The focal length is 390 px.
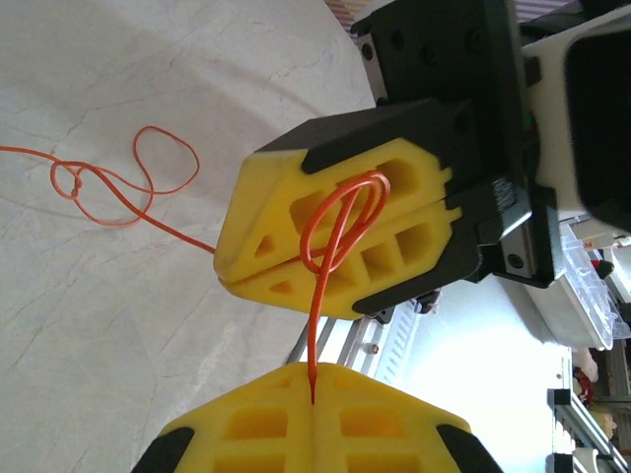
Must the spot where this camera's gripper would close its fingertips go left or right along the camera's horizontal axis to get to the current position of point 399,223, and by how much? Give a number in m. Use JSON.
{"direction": "right", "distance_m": 0.023}

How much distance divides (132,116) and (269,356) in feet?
0.724

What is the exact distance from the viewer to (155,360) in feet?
0.856

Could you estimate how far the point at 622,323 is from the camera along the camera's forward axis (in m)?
0.691

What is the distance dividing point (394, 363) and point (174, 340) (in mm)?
249

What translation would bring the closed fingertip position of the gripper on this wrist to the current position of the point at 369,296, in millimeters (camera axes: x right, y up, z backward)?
(16, 19, -18)

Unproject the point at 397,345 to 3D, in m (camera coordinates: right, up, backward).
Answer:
(0.099, -0.121, -0.434)

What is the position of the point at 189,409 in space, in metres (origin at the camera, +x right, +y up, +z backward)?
(-0.083, -0.119, -0.266)

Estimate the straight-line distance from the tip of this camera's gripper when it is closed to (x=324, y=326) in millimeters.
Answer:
283

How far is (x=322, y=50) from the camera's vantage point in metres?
0.504

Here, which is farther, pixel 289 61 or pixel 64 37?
pixel 289 61

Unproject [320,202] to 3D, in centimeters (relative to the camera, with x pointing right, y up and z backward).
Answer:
(0.3, 0.9, -9.6)

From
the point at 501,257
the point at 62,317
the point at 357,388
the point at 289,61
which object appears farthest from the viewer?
the point at 289,61

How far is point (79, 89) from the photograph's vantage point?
0.279 meters

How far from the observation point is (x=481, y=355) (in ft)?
1.802

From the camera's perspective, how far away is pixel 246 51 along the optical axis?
1.337ft

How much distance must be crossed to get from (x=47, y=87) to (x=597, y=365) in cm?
413.4

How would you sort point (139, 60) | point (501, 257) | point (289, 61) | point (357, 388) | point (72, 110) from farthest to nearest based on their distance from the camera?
point (289, 61) > point (139, 60) > point (72, 110) > point (501, 257) > point (357, 388)

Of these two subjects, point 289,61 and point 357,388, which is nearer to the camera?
point 357,388

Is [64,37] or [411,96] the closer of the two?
[411,96]

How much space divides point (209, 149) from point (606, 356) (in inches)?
160.00

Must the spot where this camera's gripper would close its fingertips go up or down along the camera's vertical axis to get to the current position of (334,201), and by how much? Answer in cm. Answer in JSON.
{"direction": "up", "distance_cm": 4.4}

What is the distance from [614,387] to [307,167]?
411.3cm

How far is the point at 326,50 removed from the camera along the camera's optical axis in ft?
1.671

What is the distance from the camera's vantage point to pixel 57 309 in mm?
233

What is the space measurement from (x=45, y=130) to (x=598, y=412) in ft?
13.116

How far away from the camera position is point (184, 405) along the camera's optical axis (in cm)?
26.5
